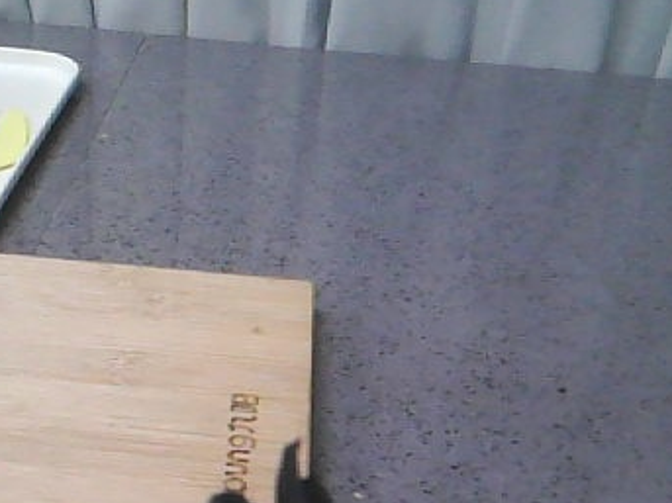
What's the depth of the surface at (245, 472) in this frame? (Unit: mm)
The depth is 313 mm.
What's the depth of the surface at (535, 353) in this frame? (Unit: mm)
The depth is 426 mm.
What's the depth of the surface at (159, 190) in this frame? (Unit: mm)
The depth is 523 mm.
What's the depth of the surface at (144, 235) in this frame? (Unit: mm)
The depth is 477 mm.
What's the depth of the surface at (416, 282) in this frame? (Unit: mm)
The depth is 466 mm.
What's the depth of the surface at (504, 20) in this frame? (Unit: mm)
The depth is 748 mm.
